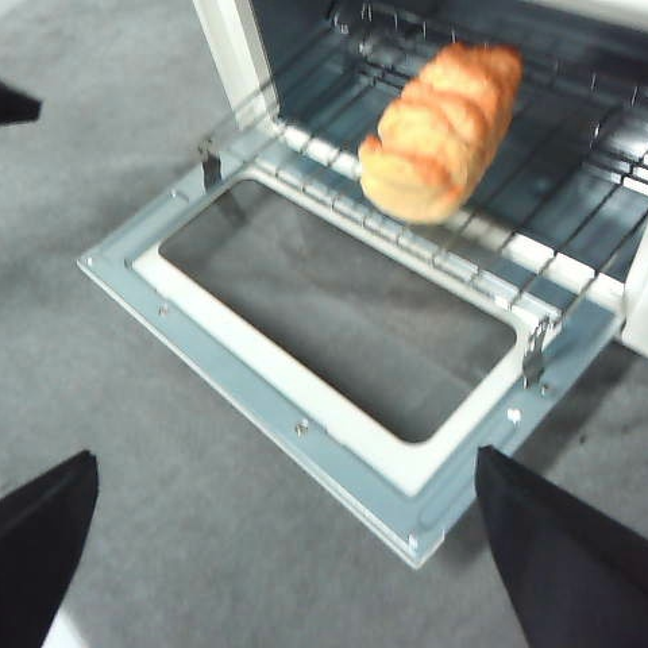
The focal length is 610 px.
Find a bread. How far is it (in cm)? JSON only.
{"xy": [432, 149], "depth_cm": 29.1}
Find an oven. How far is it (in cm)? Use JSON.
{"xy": [388, 347], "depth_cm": 37.4}
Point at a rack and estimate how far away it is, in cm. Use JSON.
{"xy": [525, 257], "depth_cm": 33.2}
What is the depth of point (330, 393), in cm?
32.3
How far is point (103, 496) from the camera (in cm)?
35.8
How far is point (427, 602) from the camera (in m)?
0.293
